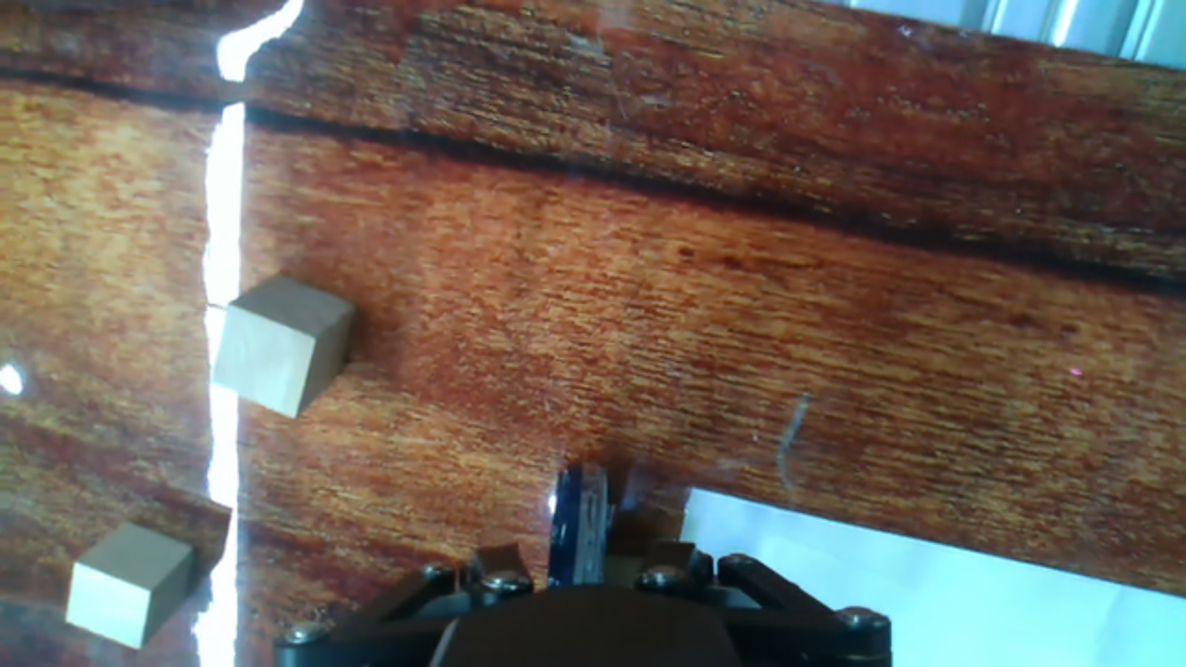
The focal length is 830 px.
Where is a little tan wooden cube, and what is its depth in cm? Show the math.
Position in the image: (286, 330)
Endpoints: (259, 403), (305, 285)
Span in the image = sqrt((305 - 259)^2 + (403 - 285)^2) = 127 px
Real span: about 4.1 cm
Distance = focal length * real span / span in the image = 830 * 4.1 / 127 = 26.8 cm
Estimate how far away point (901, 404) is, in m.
0.27
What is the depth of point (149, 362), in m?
0.30
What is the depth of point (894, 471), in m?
0.28
